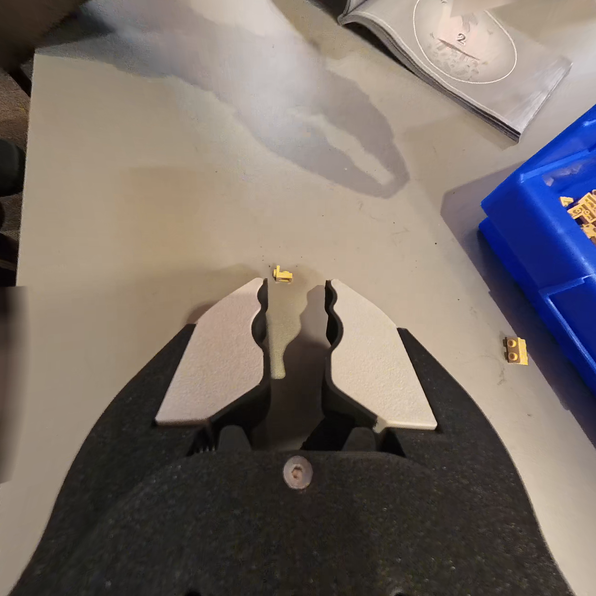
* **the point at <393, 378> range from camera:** 75 mm
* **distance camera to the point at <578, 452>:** 147 mm
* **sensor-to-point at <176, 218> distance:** 165 mm
